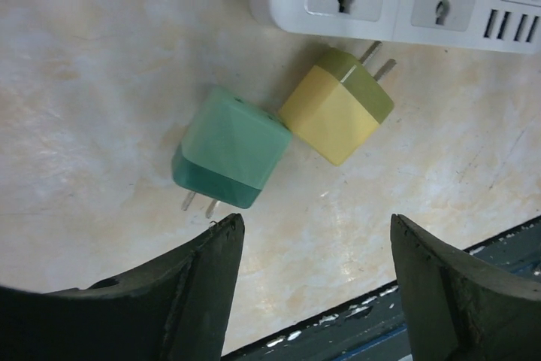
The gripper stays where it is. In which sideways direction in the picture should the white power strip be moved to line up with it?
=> left
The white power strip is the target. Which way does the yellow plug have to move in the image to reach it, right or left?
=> right
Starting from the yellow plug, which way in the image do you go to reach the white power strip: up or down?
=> up
